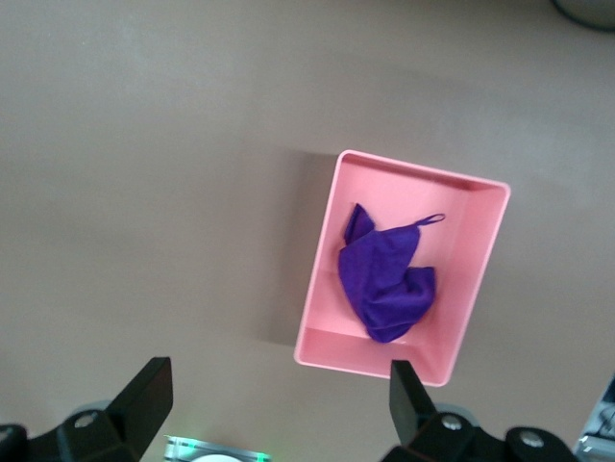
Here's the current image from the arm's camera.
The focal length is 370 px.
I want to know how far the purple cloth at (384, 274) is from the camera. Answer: 60.9 centimeters or so.
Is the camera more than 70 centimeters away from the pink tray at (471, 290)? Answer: No.
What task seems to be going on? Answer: The gripper seems to be putting a cloth into a container or taking it out.
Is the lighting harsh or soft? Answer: The lighting is fairly soft and even, with gentle shadows.
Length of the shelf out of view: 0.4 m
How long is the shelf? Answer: The shelf is 0.4 m long.
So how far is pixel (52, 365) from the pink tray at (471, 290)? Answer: roughly 72.2 centimeters
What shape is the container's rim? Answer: Rectangular with rounded corners
